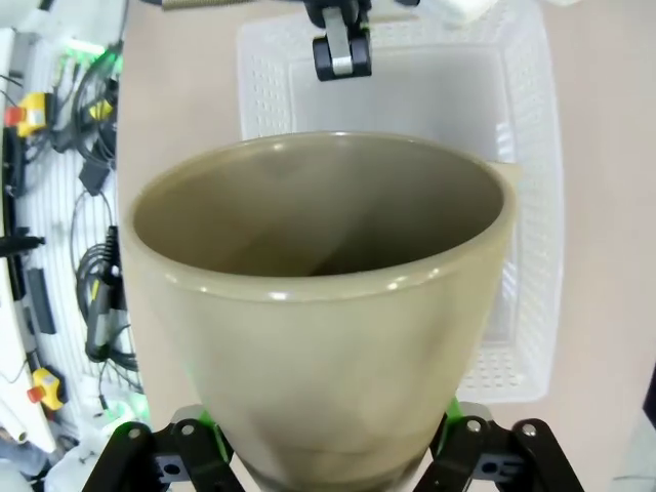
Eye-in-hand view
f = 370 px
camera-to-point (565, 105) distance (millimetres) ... 252
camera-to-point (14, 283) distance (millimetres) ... 642
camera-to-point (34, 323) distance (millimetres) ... 677
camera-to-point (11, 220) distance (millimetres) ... 644
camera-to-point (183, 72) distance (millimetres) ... 330
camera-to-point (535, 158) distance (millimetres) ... 268
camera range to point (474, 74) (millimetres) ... 268
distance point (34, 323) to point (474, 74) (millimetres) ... 972
